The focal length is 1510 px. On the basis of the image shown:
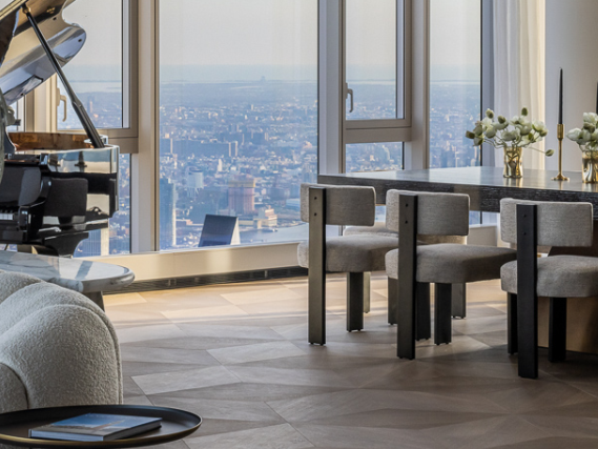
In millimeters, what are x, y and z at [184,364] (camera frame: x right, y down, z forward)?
(-549, 669, 7383)

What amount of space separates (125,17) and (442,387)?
4.21m

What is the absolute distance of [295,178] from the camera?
10.8 metres

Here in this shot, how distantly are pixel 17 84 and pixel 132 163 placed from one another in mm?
2079

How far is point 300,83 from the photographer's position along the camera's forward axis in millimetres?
10774

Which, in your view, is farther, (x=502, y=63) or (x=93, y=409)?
(x=502, y=63)

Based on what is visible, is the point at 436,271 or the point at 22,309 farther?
the point at 436,271

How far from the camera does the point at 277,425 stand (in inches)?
239

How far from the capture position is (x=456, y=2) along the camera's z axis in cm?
1133

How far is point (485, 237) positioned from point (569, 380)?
4.42m

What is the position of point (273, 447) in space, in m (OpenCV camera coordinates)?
(-0.09, 0.83, 5.72)

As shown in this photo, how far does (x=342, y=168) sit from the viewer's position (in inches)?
431

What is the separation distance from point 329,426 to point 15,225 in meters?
2.20

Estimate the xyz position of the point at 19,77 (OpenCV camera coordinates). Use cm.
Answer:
(-148, -78, 809)

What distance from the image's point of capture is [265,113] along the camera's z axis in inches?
418

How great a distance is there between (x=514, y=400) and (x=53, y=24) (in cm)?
324

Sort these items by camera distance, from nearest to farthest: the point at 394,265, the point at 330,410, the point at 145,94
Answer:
the point at 330,410 < the point at 394,265 < the point at 145,94

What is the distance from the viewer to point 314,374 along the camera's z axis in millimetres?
7095

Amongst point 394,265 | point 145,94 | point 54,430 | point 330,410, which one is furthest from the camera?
point 145,94

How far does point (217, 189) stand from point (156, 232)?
0.55 meters

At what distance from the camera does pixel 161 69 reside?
10143 millimetres

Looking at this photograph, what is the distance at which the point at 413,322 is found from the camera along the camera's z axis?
7.39 meters

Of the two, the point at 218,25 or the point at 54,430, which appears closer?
the point at 54,430
